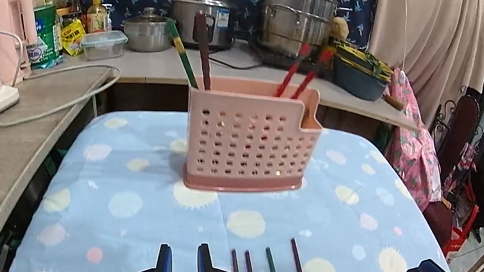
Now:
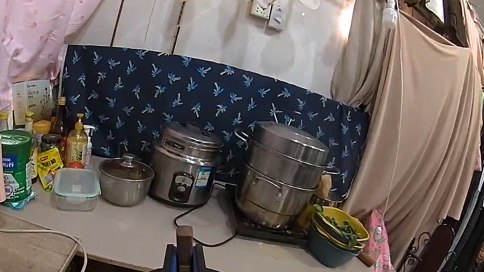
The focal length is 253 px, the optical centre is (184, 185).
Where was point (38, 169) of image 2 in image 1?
[63, 43]
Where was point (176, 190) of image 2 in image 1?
[199, 30]
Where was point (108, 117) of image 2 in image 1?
out of view
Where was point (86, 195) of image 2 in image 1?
[114, 40]
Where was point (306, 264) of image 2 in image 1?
[337, 92]
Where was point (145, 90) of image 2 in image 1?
out of view
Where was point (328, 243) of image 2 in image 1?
[354, 70]
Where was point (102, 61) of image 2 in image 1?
out of view
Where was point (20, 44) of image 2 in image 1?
out of view
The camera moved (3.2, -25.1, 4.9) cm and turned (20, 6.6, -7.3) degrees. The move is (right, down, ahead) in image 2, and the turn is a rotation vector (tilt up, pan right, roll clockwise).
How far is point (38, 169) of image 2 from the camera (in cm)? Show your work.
In image 1: (63, 43)
Lens distortion: too large to triangulate
Estimated depth ≈ 79.1 cm
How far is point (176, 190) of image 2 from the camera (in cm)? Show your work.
In image 1: (199, 30)
Lens distortion: too large to triangulate
Estimated depth ≈ 84.5 cm
